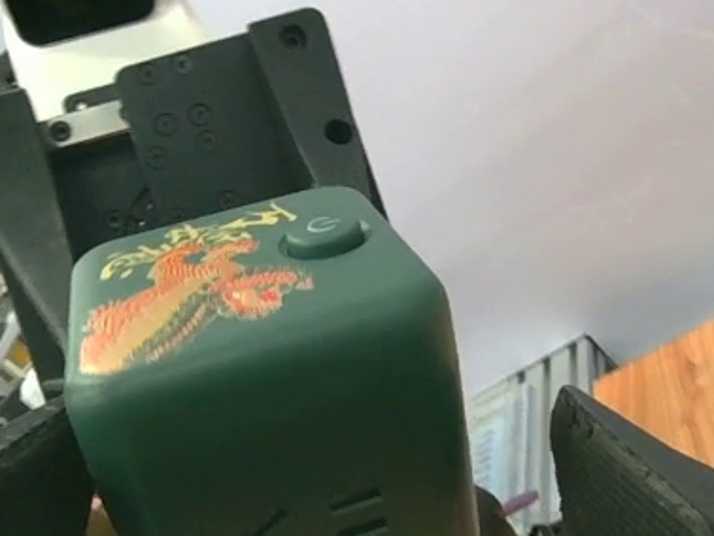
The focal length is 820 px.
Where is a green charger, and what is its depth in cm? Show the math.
Pixel: (263, 374)
Edge pixels: (92, 473), (458, 366)
Size in the image = √((458 - 92)² + (473 - 366)²) = 381 px
Physical size ≈ 5.3 cm
Depth = focal length × physical size / size in the image = 820 × 5.3 / 381 = 11.4 cm
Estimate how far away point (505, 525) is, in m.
0.461
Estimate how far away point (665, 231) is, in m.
0.673
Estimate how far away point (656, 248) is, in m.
0.682
